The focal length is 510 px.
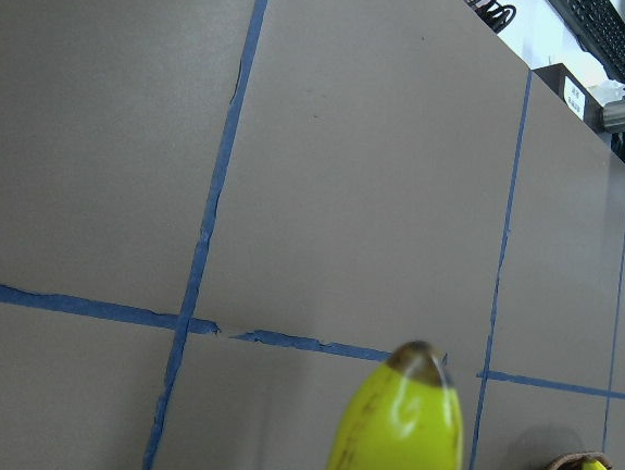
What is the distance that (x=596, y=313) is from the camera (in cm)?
80.4

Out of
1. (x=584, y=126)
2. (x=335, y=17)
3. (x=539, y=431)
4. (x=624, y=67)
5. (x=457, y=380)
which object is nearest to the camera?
(x=335, y=17)

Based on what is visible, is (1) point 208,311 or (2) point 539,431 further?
(2) point 539,431

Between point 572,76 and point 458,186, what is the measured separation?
0.43 m

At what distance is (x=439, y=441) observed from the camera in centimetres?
27.1

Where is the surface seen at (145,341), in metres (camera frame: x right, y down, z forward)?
(-0.109, 0.069, 0.332)

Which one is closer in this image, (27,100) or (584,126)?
(27,100)

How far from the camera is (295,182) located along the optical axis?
411mm

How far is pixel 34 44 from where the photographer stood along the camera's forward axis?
0.29 m

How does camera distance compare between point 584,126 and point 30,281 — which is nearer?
point 30,281

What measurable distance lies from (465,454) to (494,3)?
1.911 ft

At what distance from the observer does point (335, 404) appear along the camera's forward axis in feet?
1.45

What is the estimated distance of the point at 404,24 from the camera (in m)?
0.50

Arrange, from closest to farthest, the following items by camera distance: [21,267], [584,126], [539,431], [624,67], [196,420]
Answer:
1. [21,267]
2. [196,420]
3. [539,431]
4. [584,126]
5. [624,67]

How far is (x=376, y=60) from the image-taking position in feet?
1.54

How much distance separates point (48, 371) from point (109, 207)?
10.2cm

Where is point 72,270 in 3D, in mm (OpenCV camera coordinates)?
(-142, 21, 303)

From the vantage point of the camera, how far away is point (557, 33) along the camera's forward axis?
91.2 cm

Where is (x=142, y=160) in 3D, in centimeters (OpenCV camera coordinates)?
(-11.0, -4.8, 33.0)

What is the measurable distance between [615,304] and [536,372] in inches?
11.55

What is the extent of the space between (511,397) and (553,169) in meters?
0.32

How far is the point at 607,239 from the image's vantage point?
2.721 ft

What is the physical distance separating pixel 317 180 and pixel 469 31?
0.29 m
